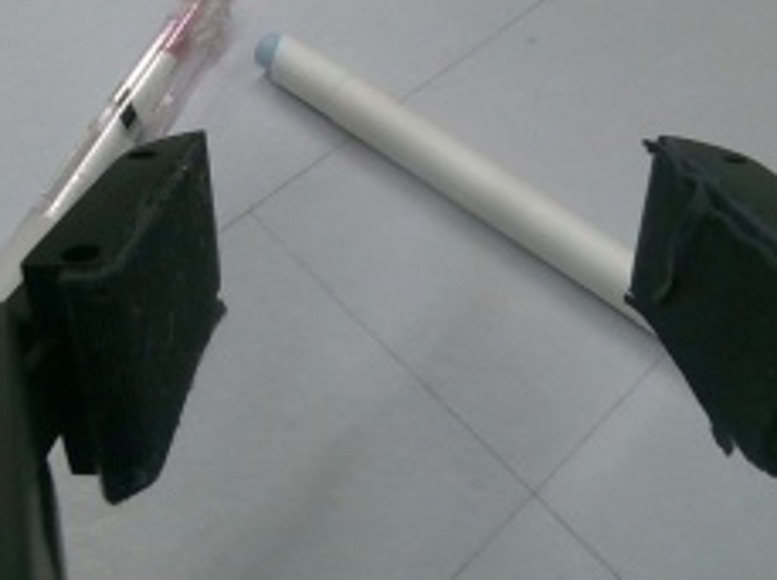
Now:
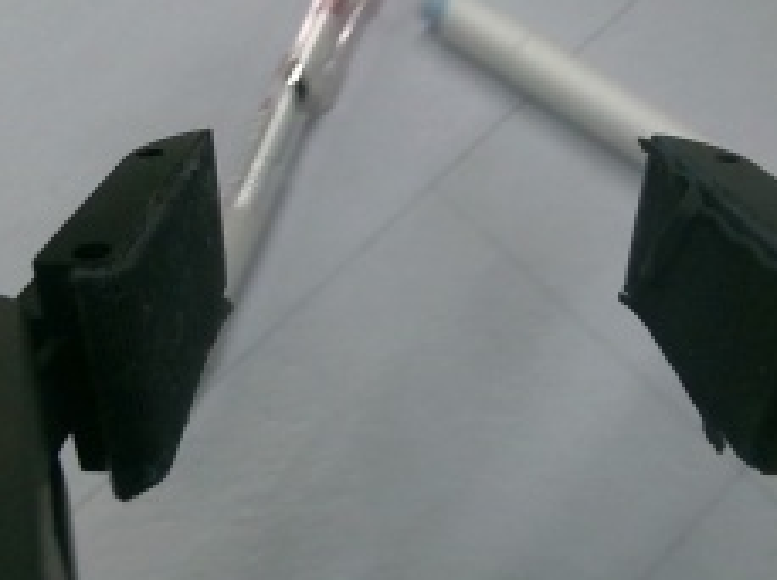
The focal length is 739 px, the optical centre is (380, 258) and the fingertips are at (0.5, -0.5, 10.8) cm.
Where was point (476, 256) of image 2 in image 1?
[285, 278]
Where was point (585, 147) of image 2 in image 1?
[401, 181]
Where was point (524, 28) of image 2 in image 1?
[345, 70]
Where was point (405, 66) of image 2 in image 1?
[239, 106]
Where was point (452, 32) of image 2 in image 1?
[280, 72]
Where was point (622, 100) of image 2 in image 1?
[441, 141]
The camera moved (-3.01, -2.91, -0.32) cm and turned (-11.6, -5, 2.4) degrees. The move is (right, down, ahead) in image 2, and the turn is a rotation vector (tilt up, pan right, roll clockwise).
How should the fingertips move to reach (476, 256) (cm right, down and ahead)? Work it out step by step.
Same point in image 1: (285, 278)
Lens distortion: small
With the camera's turn undone = (285, 278) rotated by (11.6, 5, -2.4) degrees = (347, 130)
Disparity in x = 347 − 476 = -129 px
Pixels from centre = 347 − 380 = -33 px
Depth = (focal length × move right − pixels from centre × move ahead) ÷ disparity = (739 × (-3.01) − (-33) × (-0.32)) ÷ (-129) = (-2224.39 − 10.56) ÷ (-129) = -2234.95 ÷ (-129) = 17.3 cm
Right of the camera = (x − centre x) × depth ÷ focal length = (476 − 380) × 17.3 ÷ 739 = 2.2 cm
Down from the camera = (y − centre y) × depth ÷ focal length = (256 − 258) × 17.3 ÷ 739 = 0.0 cm
Offset = (right, down, depth) − fingertips = (2.2, 0.0, 17.3) − (0.5, -0.5, 10.8) = (1.7, 0.5, 6.5) cm
Is that point where the fingertips would close? no
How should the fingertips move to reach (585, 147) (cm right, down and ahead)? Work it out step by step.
Same point in image 1: (401, 181)
Lens distortion: small
With the camera's turn undone = (401, 181) rotated by (11.6, 5, -2.4) degrees = (462, 21)
Disparity in y = 21 − 147 = -126 px
Pixels from centre = 21 − 258 = -237 px
Depth = (focal length × move down − pixels from centre × move ahead) ÷ disparity = (739 × (-2.91) − (-237) × (-0.32)) ÷ (-126) = (-2150.49 − 75.84) ÷ (-126) = -2226.33 ÷ (-126) = 17.7 cm
Right of the camera = (x − centre x) × depth ÷ focal length = (585 − 380) × 17.7 ÷ 739 = 4.9 cm
Down from the camera = (y − centre y) × depth ÷ focal length = (147 − 258) × 17.7 ÷ 739 = -2.7 cm
Offset = (right, down, depth) − fingertips = (4.9, -2.7, 17.7) − (0.5, -0.5, 10.8) = (4.4, -2.2, 6.9) cm
Is that point where the fingertips would close? no
